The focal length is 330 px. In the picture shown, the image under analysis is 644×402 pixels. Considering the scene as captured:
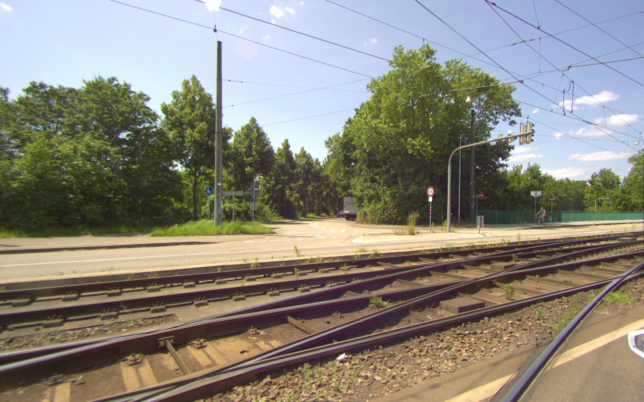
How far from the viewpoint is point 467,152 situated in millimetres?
36956

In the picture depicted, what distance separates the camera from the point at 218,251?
441 inches

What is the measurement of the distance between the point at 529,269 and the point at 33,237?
59.0 ft

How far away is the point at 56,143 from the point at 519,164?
147 feet

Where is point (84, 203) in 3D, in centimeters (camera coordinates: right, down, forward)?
(-1350, 2, 1858)

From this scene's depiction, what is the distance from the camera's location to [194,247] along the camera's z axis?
12.1m

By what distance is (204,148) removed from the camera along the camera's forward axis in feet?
86.5

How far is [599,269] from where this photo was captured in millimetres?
8755

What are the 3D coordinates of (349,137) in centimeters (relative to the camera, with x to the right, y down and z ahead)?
(355, -902, 4718)

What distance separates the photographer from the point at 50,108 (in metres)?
21.6

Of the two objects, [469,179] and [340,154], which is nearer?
[469,179]

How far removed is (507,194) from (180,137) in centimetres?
3573

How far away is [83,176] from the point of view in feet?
65.2

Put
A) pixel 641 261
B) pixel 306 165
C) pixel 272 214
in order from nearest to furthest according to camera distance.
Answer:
pixel 641 261, pixel 272 214, pixel 306 165

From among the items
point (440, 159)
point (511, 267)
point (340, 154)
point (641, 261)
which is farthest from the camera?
point (340, 154)

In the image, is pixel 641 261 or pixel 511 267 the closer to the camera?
pixel 511 267

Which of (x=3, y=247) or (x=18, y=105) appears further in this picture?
(x=18, y=105)

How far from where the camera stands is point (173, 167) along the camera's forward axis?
29.4 metres

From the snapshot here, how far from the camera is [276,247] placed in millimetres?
12291

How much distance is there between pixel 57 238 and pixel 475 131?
37974 mm

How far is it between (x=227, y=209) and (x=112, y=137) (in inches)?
541

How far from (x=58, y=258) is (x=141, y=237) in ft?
16.7

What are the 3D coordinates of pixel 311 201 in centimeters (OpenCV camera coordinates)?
(-298, -33, 7689)
